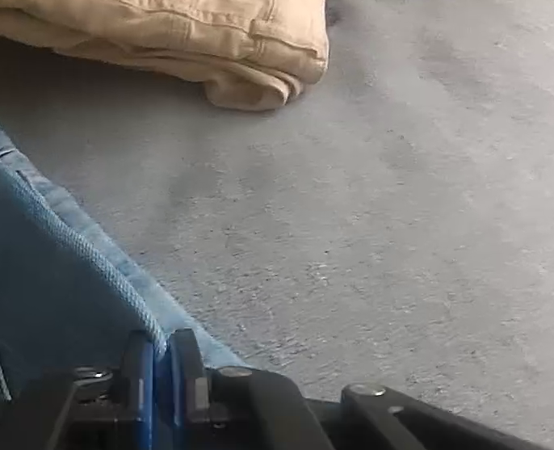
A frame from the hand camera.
Q: Which lies at a shorter distance from the camera: point column 413, row 70 or point column 224, row 149?
A: Should be point column 224, row 149.
Q: Depth check: which is nearer the camera, the grey bed sheet located at column 509, row 110 or point column 241, row 232?
A: That would be point column 241, row 232.
Q: Depth reading at point column 536, row 183? Round it.
A: 34 cm.
Q: From the camera, how far is point column 437, row 47? Round it.
A: Depth: 41 cm.
Q: Who's farther from the camera here, point column 522, row 331 or point column 227, row 413?
A: Point column 522, row 331, I'd say.
Q: Find the distance between the grey bed sheet located at column 509, row 110 and point column 224, row 149. Round it.
A: approx 19 cm
